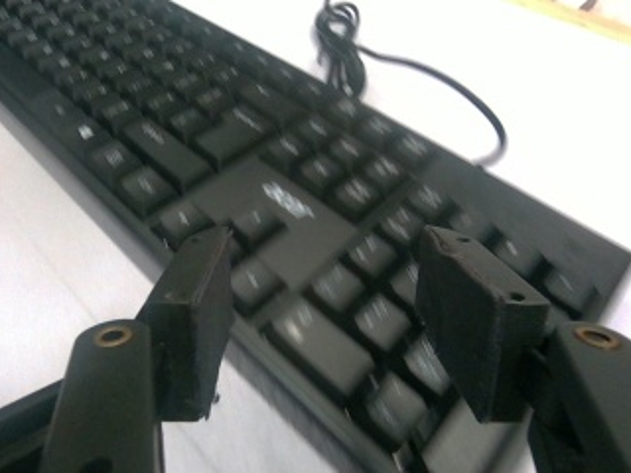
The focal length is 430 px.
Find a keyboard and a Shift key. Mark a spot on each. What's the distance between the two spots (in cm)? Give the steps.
Keyboard: pixel (208, 140), depth: about 19.0 cm
Shift key: pixel (336, 361), depth: about 12.9 cm
Gap in the image plane: about 9.4 cm
Depth gap = 19.0 - 12.9 = 6.1 cm
Total distance = sqrt(gap in the image plane^2 + depth gap^2) = sqrt(9.4^2 + 6.1^2) = 11.2 cm
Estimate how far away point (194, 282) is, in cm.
7.7
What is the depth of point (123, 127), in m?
0.197
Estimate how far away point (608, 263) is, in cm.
16.0
